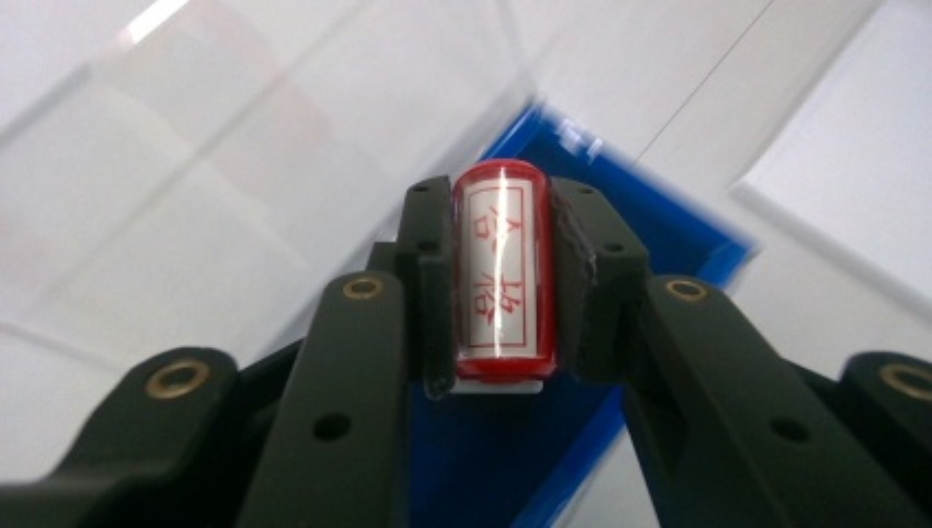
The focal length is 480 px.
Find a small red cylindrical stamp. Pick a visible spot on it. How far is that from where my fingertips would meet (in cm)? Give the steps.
Where the fingertips would meet: pixel (487, 243), depth ≈ 10.8 cm
Small red cylindrical stamp: pixel (502, 280), depth ≈ 10.2 cm
Ahead = object depth - fingertip depth = 10.2 - 10.8 = -0.6 cm
Right of the fingertips ≈ 0.3 cm
Down from the fingertips ≈ 0.8 cm
Total distance = √(ahead² + right² + down²) = √((-0.6)² + 0.3² + 0.8²) = 1.0 cm
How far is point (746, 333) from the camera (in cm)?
6.9
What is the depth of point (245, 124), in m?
0.186
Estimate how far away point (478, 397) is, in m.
0.134
